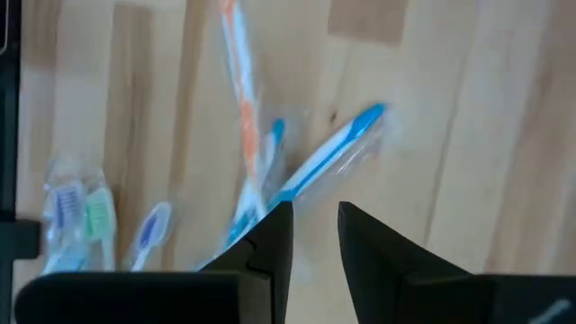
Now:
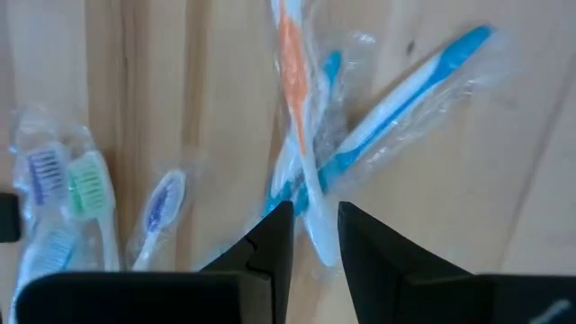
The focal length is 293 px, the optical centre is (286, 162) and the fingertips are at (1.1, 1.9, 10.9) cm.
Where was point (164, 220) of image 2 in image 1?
[153, 240]
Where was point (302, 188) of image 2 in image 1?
[256, 218]
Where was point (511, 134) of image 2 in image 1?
[411, 179]
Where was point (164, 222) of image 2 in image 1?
[153, 242]
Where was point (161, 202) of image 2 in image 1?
[151, 225]
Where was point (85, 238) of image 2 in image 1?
[91, 254]
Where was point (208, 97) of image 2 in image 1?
[190, 150]
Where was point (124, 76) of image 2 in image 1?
[131, 134]
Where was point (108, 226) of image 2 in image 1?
[109, 246]
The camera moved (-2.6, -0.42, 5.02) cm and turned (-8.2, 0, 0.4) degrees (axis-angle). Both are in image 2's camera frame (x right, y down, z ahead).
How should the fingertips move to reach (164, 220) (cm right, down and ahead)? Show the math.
In image 1: (153, 240)
Lens distortion: small
Without the rotation = (153, 240) rotated by (8.2, 0, -0.4) degrees = (157, 197)
Disparity in y = 197 - 220 = -23 px
Pixels from centre = 197 - 162 = 35 px
Depth = (focal length · move down - pixels from centre · move ahead) / disparity = (293 · (-0.42) - 35 · 5.02) / (-23) = (-123.06 - 175.7) / (-23) = -298.76 / (-23) = 13.0 cm
Right of the camera = (x - centre x) · depth / focal length = (164 - 286) · 13.0 / 293 = -5.4 cm
Down from the camera = (y - centre y) · depth / focal length = (220 - 162) · 13.0 / 293 = 2.6 cm
From the fingertips = (right, down, depth) - fingertips = (-5.4, 2.6, 13.0) - (1.1, 1.9, 10.9) = (-6.5, 0.7, 2.1) cm
Between the fingers? no
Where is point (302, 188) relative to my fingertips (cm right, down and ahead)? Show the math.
In image 1: (256, 218)
Lens distortion: small
Without the rotation = (256, 218) rotated by (8.2, 0, -0.4) degrees = (257, 176)
Disparity in x = 257 - 302 = -45 px
Pixels from centre = 257 - 286 = -29 px
Depth = (focal length · move right - pixels from centre · move ahead) / disparity = (293 · (-2.6) - (-29) · 5.02) / (-45) = (-761.8 - (-145.58)) / (-45) = -616.22 / (-45) = 13.7 cm
Right of the camera = (x - centre x) · depth / focal length = (302 - 286) · 13.7 / 293 = 0.7 cm
Down from the camera = (y - centre y) · depth / focal length = (188 - 162) · 13.7 / 293 = 1.2 cm
From the fingertips = (right, down, depth) - fingertips = (0.7, 1.2, 13.7) - (1.1, 1.9, 10.9) = (-0.4, -0.7, 2.8) cm
Between the fingers? no
